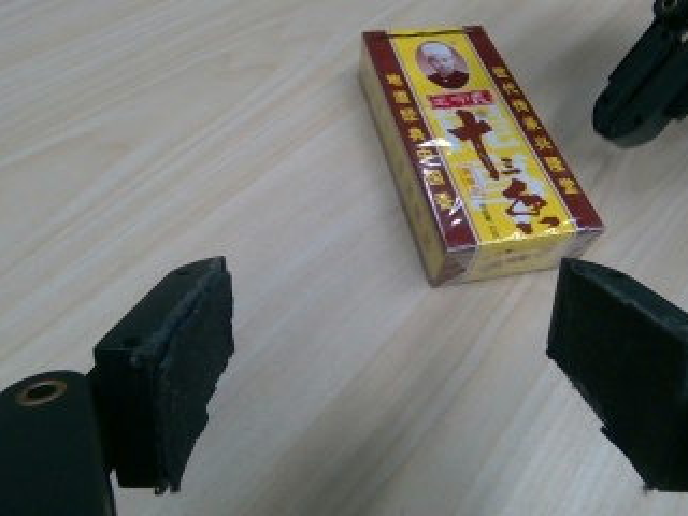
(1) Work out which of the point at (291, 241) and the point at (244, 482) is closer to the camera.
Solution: The point at (244, 482).
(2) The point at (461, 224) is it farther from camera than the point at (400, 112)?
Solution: No.
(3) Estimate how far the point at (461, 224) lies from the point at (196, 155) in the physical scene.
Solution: 112 mm.
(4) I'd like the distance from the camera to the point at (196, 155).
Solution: 195 mm.
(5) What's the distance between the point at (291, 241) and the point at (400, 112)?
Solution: 67 mm.
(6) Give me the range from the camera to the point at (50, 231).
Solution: 172 mm.
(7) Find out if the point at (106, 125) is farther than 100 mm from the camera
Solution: Yes.
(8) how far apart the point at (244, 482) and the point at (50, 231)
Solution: 115 mm.
